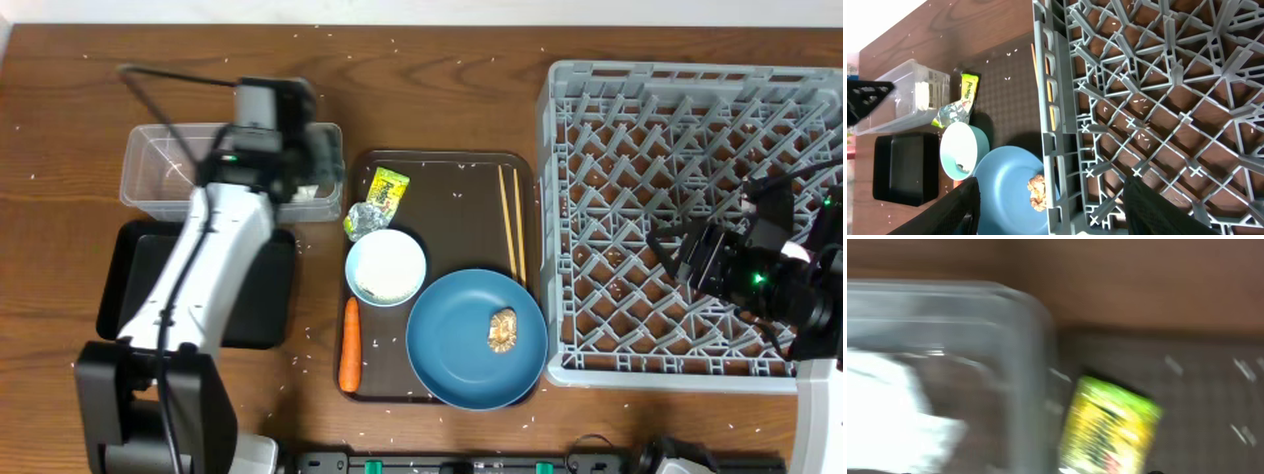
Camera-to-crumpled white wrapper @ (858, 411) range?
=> 18.9 cm
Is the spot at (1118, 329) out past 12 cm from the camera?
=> yep
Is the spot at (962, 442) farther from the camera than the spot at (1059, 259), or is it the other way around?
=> the spot at (1059, 259)
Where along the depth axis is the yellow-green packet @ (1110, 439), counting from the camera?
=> 23.5 cm
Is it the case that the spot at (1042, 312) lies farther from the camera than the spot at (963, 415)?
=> yep
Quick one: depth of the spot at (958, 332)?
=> 18.3 cm
